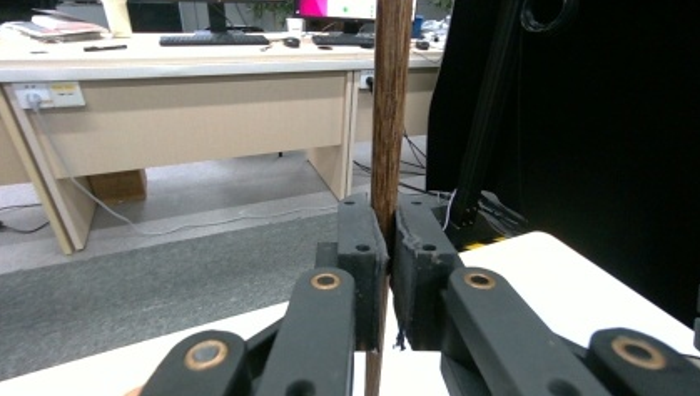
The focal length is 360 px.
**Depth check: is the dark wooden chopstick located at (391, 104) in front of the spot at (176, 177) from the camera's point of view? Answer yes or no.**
yes

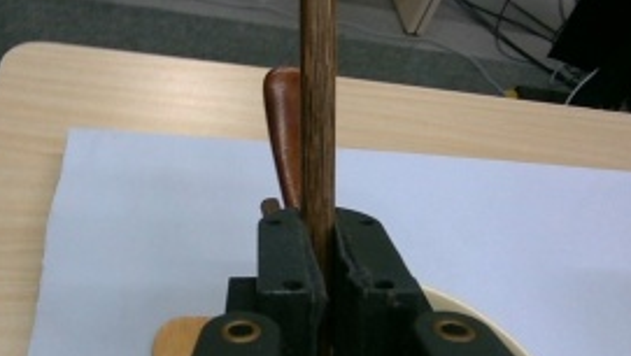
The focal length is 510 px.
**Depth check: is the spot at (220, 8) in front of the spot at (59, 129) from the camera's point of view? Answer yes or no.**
no

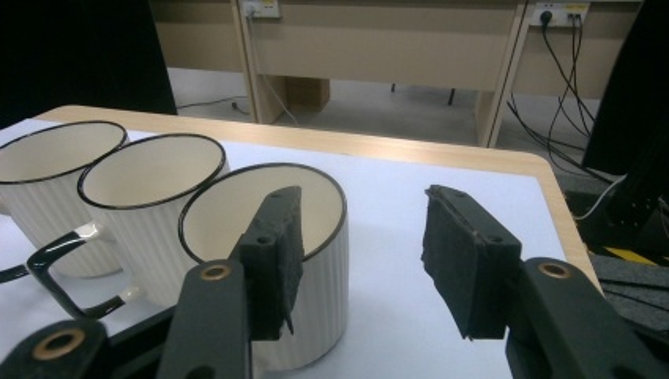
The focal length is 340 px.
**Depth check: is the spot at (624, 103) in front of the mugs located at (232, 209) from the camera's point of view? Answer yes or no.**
no

